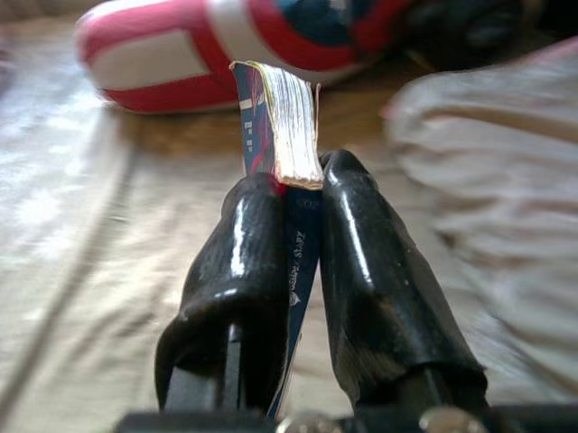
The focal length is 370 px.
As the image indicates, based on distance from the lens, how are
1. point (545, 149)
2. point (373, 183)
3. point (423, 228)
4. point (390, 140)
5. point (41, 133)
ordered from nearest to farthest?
point (373, 183)
point (545, 149)
point (423, 228)
point (390, 140)
point (41, 133)

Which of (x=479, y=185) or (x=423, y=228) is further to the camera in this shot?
(x=423, y=228)

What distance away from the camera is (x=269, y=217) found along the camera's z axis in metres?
0.066

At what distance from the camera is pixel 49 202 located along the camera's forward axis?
60.5 centimetres

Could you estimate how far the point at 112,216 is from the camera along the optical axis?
1.847ft

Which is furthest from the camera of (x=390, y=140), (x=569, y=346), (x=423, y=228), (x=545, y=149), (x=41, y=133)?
(x=41, y=133)

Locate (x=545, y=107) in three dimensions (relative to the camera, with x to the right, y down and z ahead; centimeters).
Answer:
(31.8, -13.0, 43.6)

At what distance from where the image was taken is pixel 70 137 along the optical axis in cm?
72.3

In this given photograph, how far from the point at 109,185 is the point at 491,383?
1.975 ft

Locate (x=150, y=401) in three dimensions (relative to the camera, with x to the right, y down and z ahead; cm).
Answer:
(-14.3, 19.9, 38.1)

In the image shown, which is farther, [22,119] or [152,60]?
[22,119]

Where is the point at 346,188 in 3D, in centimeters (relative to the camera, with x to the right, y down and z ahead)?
(1.2, -0.5, 7.4)

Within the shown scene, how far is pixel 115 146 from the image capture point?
0.683 metres

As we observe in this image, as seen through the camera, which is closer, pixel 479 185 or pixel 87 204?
pixel 479 185

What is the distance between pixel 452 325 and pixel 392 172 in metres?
0.504

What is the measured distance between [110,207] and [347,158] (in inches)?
22.48

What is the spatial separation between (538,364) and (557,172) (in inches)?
7.64

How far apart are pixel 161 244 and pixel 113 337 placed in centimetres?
13.7

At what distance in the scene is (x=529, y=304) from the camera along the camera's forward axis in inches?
12.84

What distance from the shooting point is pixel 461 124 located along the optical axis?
0.462 metres

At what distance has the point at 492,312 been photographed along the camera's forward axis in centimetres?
37.2

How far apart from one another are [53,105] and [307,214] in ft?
3.084

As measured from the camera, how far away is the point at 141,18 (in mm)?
604
